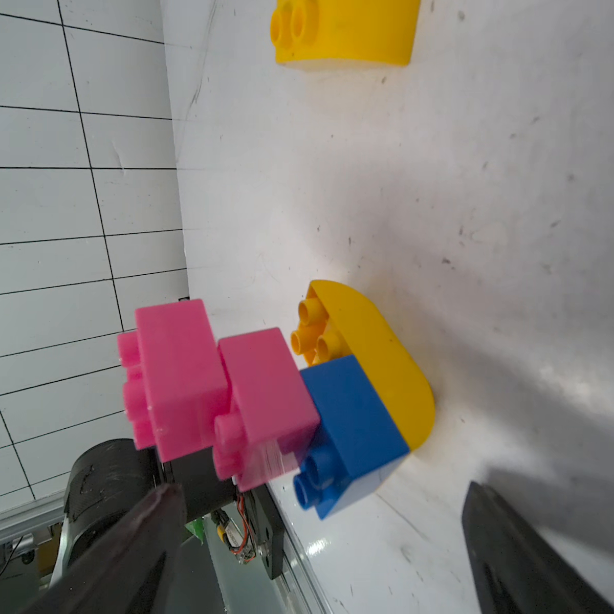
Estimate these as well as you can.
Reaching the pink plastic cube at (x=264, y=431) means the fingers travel 1.6 centimeters to the left, 2.2 centimeters up and 0.2 centimeters forward.
